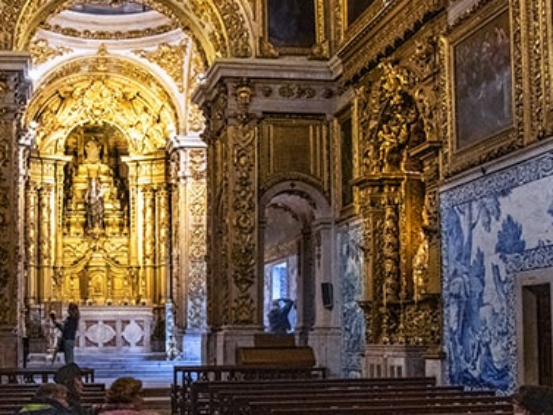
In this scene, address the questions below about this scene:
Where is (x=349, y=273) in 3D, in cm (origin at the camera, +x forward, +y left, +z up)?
(1849, -148, -137)

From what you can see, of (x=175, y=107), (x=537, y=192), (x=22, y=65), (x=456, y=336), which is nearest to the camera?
(x=537, y=192)

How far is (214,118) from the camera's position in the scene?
67.8ft

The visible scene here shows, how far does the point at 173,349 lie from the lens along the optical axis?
2714 cm

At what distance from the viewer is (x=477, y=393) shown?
11154 millimetres

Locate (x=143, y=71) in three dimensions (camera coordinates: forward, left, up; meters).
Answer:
(28.01, 4.22, 4.30)

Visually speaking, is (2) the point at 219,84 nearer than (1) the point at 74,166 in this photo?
Yes

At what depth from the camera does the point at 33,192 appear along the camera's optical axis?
29450 mm

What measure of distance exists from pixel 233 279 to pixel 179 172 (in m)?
9.56

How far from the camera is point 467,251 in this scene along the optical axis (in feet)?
44.7

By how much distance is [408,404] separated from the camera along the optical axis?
9.98 m

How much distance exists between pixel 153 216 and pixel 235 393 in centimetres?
1960

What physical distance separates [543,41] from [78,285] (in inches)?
839

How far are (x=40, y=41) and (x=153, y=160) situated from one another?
5616 mm

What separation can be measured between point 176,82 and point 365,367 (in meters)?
13.5

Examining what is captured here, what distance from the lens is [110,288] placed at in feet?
98.7

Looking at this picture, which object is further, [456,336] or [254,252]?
[254,252]

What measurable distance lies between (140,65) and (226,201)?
9.96 meters

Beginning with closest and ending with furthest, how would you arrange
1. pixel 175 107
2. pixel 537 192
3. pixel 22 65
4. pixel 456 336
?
1. pixel 537 192
2. pixel 456 336
3. pixel 22 65
4. pixel 175 107

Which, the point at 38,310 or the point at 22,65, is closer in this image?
the point at 22,65

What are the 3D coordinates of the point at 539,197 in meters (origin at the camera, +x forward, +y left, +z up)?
(11.58, -3.24, 0.11)

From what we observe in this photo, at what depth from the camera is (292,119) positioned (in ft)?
64.8

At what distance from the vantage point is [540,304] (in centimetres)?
1191
